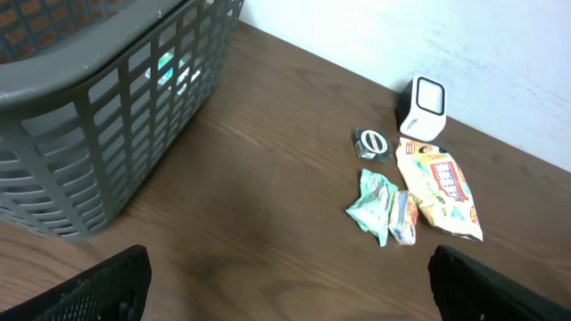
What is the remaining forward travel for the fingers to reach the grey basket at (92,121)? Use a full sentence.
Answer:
The axial distance from the jaws to the grey basket at (92,121) is 9.6 centimetres.
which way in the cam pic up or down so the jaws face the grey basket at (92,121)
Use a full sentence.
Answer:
In this camera frame, the fingers aim at the grey basket at (92,121) once they move up.
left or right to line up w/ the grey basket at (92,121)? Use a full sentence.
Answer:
To line up with the grey basket at (92,121), the gripper must shift left.
